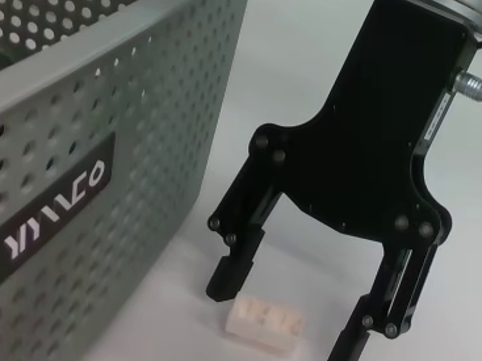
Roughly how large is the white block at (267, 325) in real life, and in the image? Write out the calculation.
Real span ≈ 3.2 cm
Edge pixels: (229, 311), (298, 337)
Span in the image = sqrt((298 - 229)^2 + (337 - 311)^2) = 74 px
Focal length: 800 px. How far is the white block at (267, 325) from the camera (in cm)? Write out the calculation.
Depth = focal length * real span / span in the image = 800 * 3.2 / 74 = 34.6 cm
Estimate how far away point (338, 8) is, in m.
0.686
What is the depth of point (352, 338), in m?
0.313
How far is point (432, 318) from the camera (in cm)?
38.2
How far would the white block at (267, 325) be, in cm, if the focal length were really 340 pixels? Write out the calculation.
Depth = focal length * real span / span in the image = 340 * 3.2 / 74 = 14.7 cm
